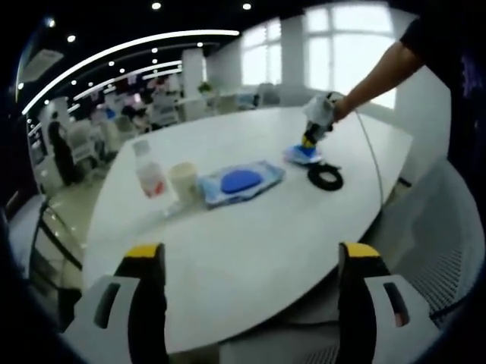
between the blue lid seen at (240, 180) and the cup which is further from camera
Answer: The blue lid.
Counting whichever dimension is longest, which is bigger, the blue tissue pack seen at (272, 174) or the blue lid seen at (240, 180)?
Answer: The blue tissue pack.
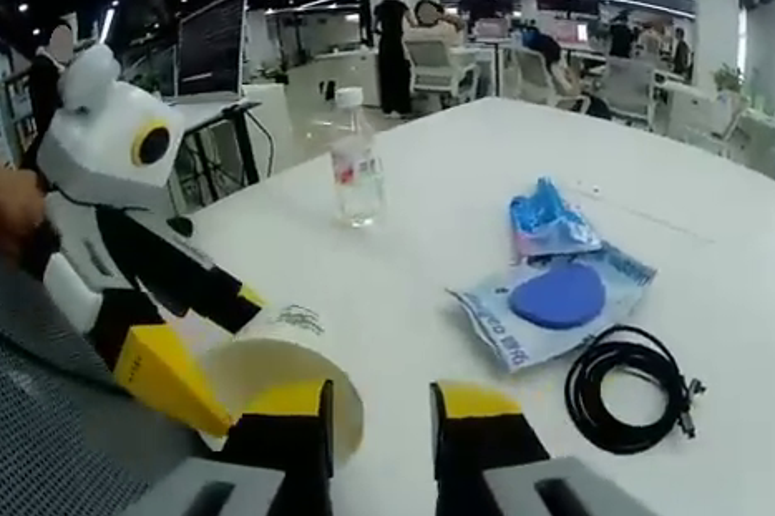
between the blue disc and the paper cup which is further from camera
Answer: The blue disc.
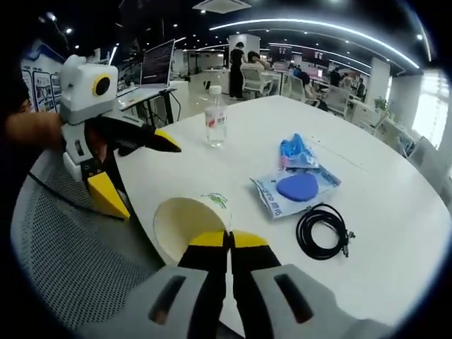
between the blue disc and the paper cup which is further from camera
Answer: The blue disc.
